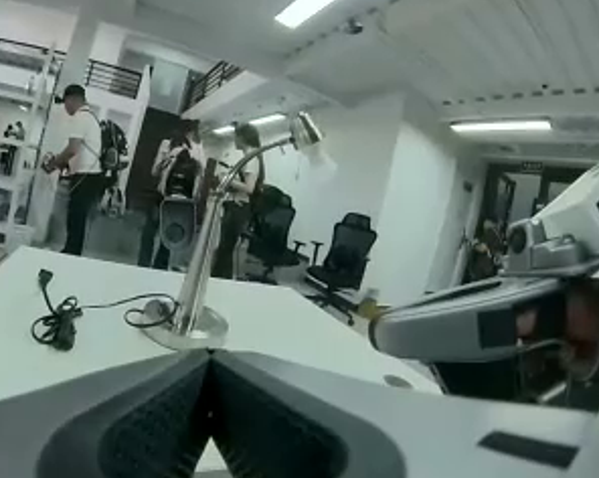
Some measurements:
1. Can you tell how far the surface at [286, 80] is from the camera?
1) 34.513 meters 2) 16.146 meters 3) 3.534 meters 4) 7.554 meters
3
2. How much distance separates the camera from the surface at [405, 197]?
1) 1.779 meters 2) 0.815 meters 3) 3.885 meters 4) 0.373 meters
3
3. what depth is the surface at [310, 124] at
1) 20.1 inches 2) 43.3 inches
1
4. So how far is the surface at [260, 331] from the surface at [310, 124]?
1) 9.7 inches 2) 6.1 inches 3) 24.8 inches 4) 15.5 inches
4
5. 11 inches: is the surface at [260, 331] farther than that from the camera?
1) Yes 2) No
1
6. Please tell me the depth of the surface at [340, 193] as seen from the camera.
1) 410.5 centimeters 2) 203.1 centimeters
1
